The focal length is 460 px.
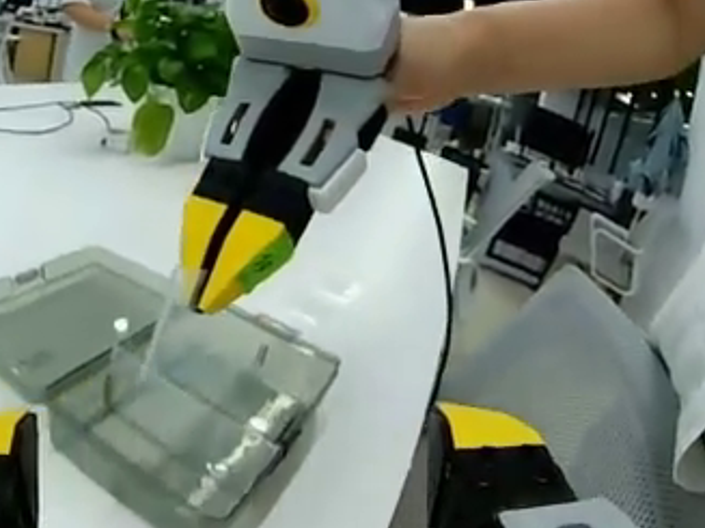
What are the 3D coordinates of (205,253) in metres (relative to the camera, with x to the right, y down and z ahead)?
(-0.061, -0.004, 0.184)

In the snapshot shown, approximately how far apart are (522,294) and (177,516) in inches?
120.58

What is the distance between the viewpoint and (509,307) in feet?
8.94

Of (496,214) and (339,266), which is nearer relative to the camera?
(339,266)

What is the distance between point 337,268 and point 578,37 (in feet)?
1.26

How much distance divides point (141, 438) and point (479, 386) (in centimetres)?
26.1

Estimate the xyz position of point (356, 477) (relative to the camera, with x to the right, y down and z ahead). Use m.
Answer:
(0.010, 0.141, 0.281)

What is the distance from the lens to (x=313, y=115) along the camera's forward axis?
0.20 metres

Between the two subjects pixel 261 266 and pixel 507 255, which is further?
pixel 507 255

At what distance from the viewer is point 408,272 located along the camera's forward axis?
62.3 cm

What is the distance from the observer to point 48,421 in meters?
0.21

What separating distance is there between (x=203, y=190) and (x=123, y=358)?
0.425 feet

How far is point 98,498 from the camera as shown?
19.1 centimetres

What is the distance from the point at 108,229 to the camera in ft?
1.44

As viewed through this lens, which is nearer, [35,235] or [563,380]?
[563,380]

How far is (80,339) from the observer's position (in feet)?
0.84

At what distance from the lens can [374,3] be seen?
0.17 m

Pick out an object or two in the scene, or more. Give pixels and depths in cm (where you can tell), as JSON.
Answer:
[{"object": "potted plant", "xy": [164, 59], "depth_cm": 60.6}, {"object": "box", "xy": [270, 434]}]
